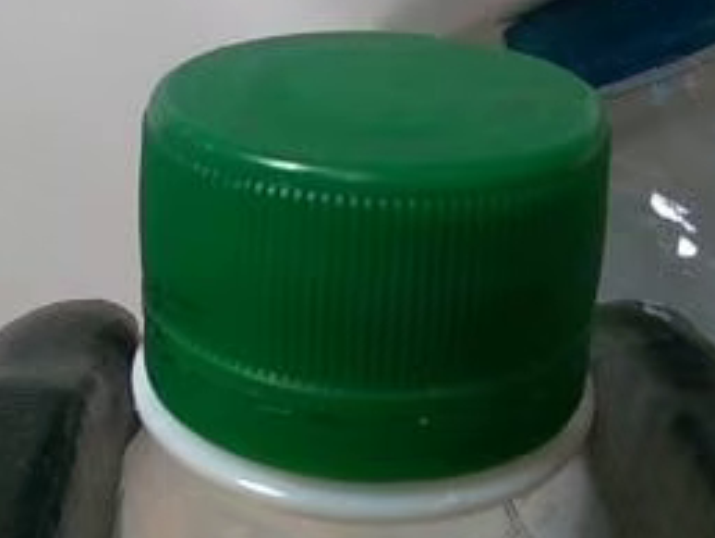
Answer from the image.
What depth would a depth sensor at the camera report for the green cap at (372, 248)?
Roughly 0.064 meters
Could you estimate how far the surface at (300, 92) is from the camera?
Roughly 0.077 meters
how far between the green cap at (372, 248) and the surface at (511, 223)
Roughly 0.009 meters
what depth is the surface at (511, 223) at
Roughly 0.066 meters
closest to cam between the surface at (602, 497) and the surface at (173, 31)?
The surface at (602, 497)
How distant is the surface at (602, 497) from the surface at (566, 306)?
Roughly 0.016 meters
How far is the surface at (566, 511) from me, looking through this camera?
Roughly 0.078 meters
What is the distance between the camera and the surface at (394, 223)?
Roughly 0.064 meters
